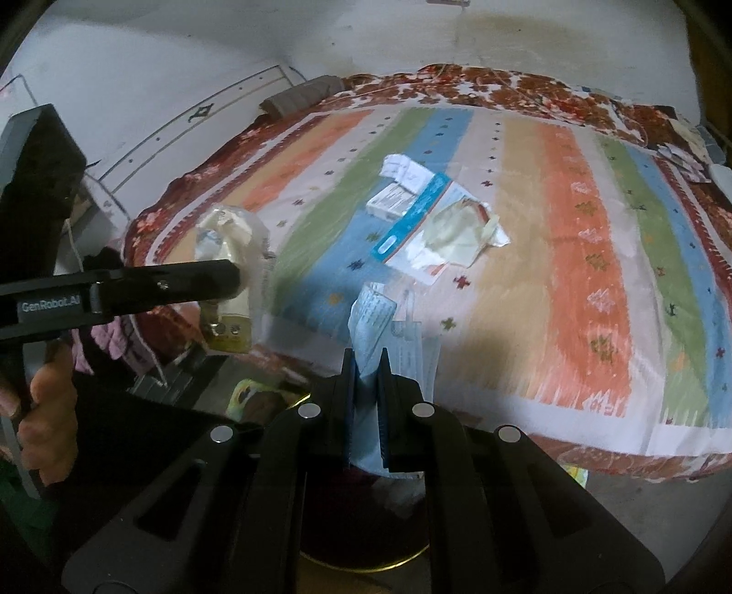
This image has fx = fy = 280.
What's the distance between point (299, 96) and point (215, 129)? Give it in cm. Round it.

41 centimetres

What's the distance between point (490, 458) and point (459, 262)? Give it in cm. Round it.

30 centimetres

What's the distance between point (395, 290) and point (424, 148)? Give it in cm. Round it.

41 centimetres

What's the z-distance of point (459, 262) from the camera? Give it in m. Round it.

0.34 metres

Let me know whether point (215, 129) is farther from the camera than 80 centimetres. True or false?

True

